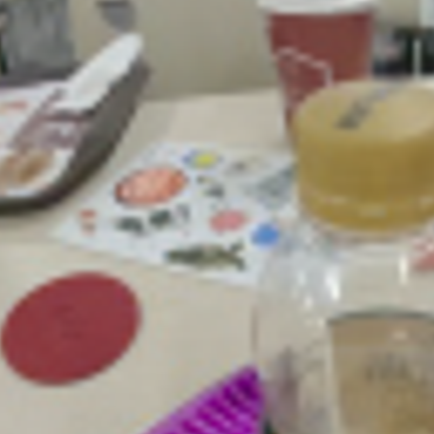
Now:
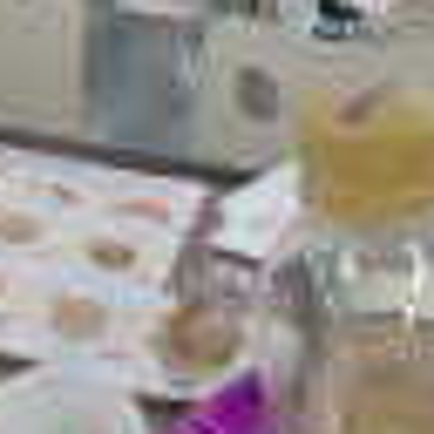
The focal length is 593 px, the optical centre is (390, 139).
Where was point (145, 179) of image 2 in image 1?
[19, 91]
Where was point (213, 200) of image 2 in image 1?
[63, 87]
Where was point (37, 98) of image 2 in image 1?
out of view
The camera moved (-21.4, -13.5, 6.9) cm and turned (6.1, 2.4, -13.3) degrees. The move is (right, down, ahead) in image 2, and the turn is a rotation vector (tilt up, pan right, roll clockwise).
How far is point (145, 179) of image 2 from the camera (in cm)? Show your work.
Same point in image 1: (19, 91)
Lens distortion: too large to triangulate
Depth ≈ 51.0 cm
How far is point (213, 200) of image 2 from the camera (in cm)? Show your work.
Same point in image 1: (63, 87)
Lens distortion: too large to triangulate
Depth ≈ 50.8 cm
